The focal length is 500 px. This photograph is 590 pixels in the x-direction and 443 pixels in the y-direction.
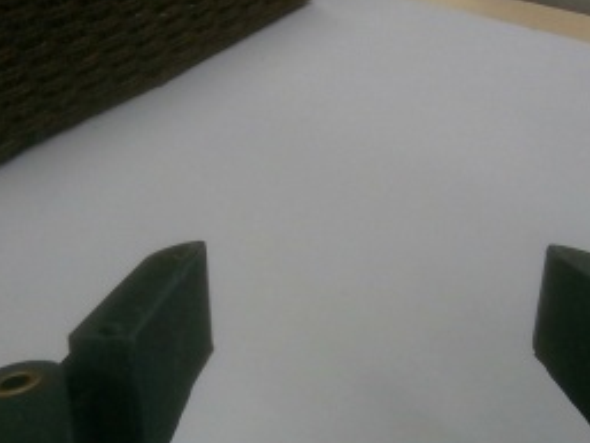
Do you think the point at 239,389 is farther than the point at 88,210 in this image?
No

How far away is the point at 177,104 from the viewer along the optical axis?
391 mm

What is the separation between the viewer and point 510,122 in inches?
12.56

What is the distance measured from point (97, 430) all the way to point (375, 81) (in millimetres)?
347

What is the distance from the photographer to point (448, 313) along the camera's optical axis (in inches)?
8.84

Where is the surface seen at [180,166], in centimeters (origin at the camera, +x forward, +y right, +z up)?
(33.3, -7.4, 3.6)

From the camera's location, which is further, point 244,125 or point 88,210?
point 244,125

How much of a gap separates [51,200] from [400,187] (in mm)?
218

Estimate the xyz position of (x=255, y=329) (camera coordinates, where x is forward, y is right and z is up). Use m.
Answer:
(0.234, -0.018, -0.051)

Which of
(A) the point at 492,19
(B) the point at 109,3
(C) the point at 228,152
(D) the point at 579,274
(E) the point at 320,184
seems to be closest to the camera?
(D) the point at 579,274

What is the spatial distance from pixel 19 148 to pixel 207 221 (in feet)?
0.548

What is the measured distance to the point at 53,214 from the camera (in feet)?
1.038

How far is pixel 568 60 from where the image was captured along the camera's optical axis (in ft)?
1.194

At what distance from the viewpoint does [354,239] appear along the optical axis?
0.871 ft

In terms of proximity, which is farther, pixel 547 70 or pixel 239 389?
pixel 547 70

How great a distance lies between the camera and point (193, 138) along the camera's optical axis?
1.162 ft

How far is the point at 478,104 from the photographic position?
1.113ft

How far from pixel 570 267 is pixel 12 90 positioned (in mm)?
362

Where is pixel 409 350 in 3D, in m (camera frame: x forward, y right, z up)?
(0.214, 0.051, -0.056)

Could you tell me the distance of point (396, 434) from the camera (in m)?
0.189

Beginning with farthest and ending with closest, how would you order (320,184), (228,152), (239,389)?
(228,152) → (320,184) → (239,389)

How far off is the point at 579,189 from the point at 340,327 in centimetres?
15.8

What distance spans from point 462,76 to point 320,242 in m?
0.190
